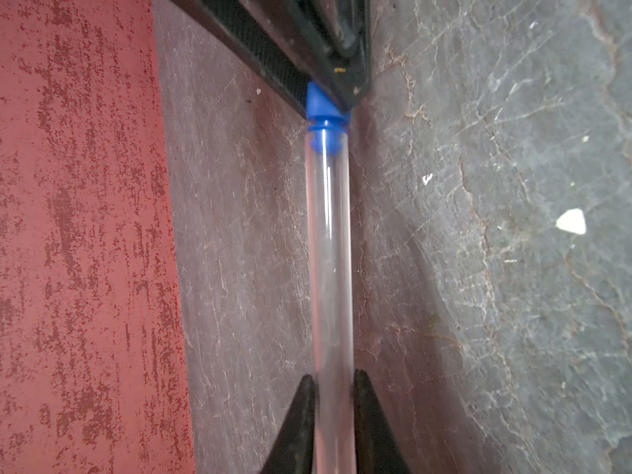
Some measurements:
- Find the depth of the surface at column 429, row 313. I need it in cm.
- 13.4 centimeters
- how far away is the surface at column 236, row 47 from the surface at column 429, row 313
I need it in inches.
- 5.2 inches
